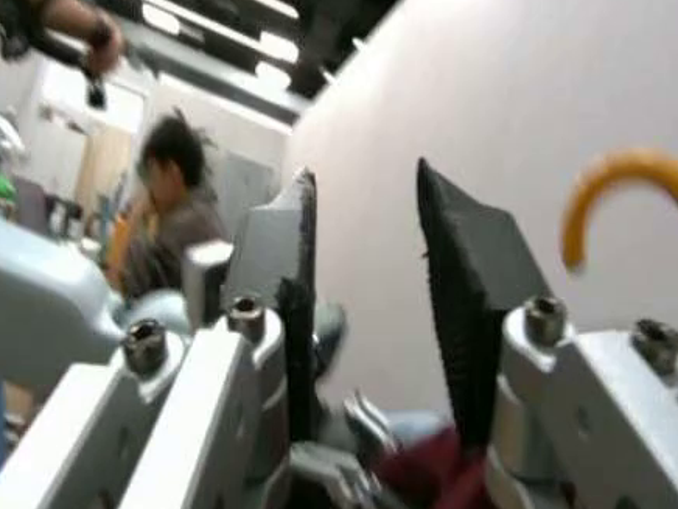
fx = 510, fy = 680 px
Q: Estimate the real-world distance between the surface at (x=103, y=344) and the surface at (x=62, y=358).
A: 3.0 centimetres
Q: What's the distance to the surface at (x=341, y=469) from the camera position?
A: 30.9 centimetres
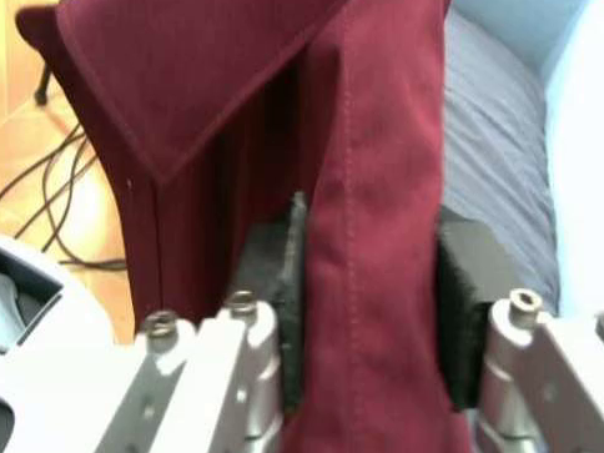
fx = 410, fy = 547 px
Q: Estimate the real-world distance between the surface at (x=64, y=330) and the surface at (x=386, y=109).
A: 75.7 centimetres
Q: What's the distance to the surface at (x=64, y=330) from the camera position?
A: 72.0 centimetres
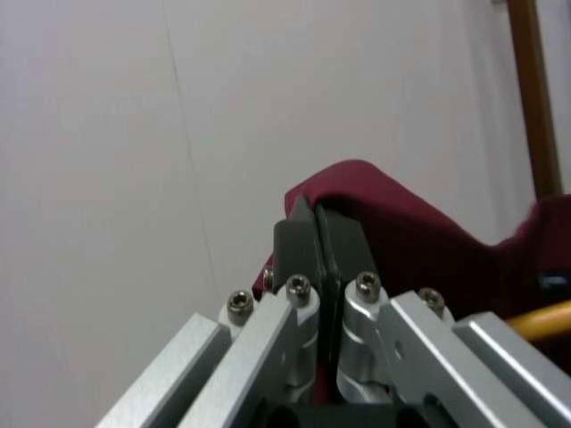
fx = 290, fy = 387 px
Q: Estimate the real-world distance between the surface at (x=96, y=42) and the surface at (x=244, y=71).
A: 28.4 centimetres
Q: What's the distance to the surface at (x=223, y=61) from the camera position?
A: 61.1 centimetres
